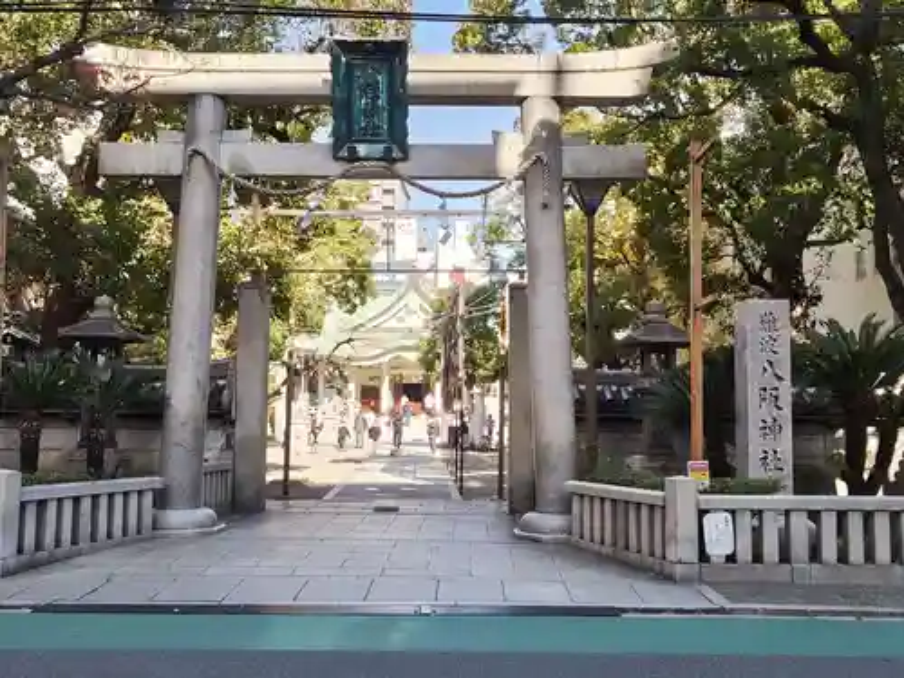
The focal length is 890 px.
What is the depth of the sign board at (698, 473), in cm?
873.4
